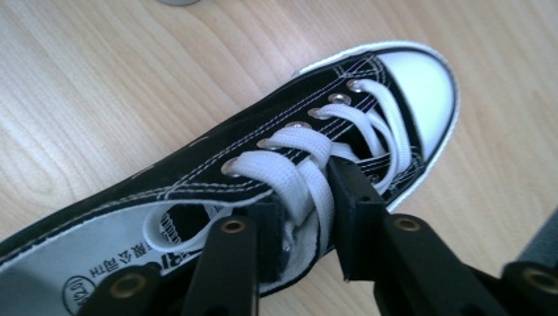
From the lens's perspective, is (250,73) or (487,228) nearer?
(250,73)

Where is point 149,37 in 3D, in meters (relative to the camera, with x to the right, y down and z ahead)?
(-0.070, -0.066, 0.155)

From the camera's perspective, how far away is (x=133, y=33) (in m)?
0.153

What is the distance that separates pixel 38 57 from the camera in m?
0.142

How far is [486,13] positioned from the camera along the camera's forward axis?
8.42 inches

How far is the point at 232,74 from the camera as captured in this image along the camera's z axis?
16.5cm

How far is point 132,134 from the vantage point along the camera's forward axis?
0.151 meters

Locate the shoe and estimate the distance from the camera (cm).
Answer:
[198, 171], 9.0 cm

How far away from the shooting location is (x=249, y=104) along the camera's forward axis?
167mm

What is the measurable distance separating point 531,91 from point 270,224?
0.255 metres

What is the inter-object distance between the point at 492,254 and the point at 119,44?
10.95 inches

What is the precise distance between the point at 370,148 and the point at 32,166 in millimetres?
160

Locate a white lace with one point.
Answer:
(296, 149)

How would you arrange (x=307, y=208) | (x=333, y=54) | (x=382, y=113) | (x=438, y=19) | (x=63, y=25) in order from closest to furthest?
(x=307, y=208), (x=382, y=113), (x=63, y=25), (x=333, y=54), (x=438, y=19)

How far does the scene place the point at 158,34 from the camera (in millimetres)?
156

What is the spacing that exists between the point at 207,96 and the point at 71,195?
8.5 cm

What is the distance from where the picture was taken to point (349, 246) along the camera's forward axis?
7.5cm

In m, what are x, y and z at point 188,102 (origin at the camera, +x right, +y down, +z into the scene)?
(-0.050, -0.031, 0.159)

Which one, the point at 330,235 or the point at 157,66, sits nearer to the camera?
the point at 330,235
